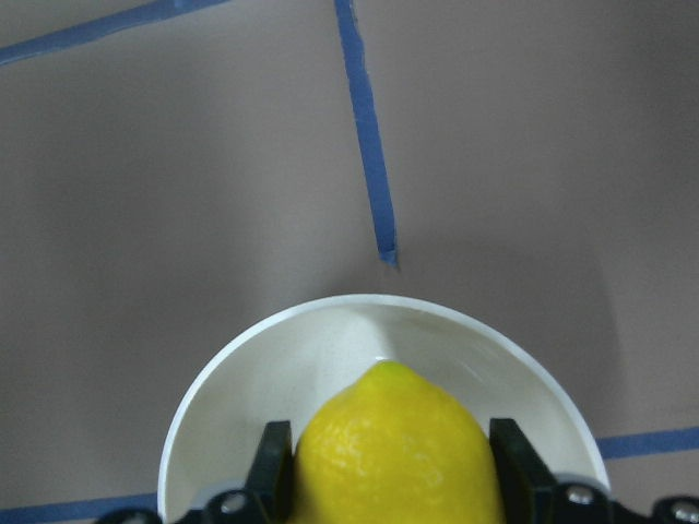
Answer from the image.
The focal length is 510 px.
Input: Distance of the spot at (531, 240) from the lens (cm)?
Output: It's 22.3 cm away.
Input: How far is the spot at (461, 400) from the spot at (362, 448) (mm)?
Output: Approximately 93 mm.
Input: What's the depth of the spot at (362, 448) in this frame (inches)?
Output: The depth is 5.2 in.
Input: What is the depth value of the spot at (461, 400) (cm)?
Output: Roughly 21.5 cm.
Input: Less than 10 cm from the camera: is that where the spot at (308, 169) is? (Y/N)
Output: N
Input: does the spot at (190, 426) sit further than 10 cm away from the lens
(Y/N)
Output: Y
